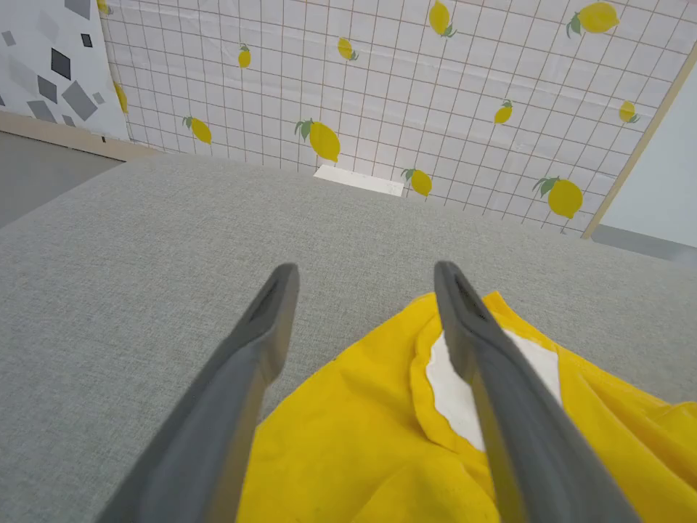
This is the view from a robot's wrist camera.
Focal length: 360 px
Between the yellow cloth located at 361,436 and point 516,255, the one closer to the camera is the yellow cloth located at 361,436.
